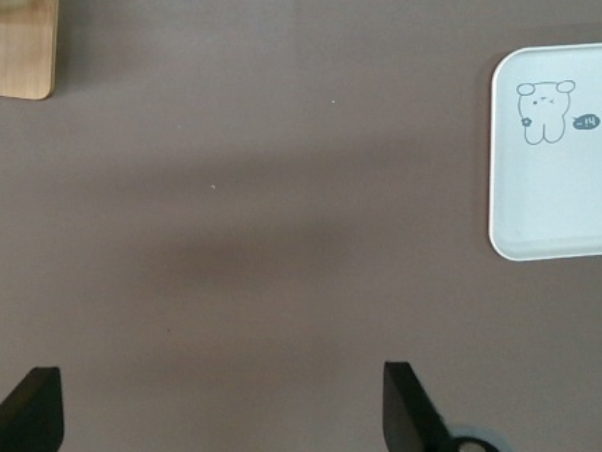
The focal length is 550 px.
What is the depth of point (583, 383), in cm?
61.1
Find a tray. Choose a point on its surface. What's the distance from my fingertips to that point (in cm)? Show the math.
Where the fingertips would meet: pixel (226, 377), depth ≈ 16.4 cm
Tray: pixel (598, 126), depth ≈ 54.8 cm
Forward = object depth - fingertip depth = 54.8 - 16.4 = 38.4 cm
Right of the fingertips ≈ 35.3 cm
Down from the fingertips ≈ -10.8 cm
Total distance = √(forward² + right² + down²) = √(38.4² + 35.3² + (-10.8)²) = 53.3 cm
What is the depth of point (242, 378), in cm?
59.3
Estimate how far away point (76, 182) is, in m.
0.542
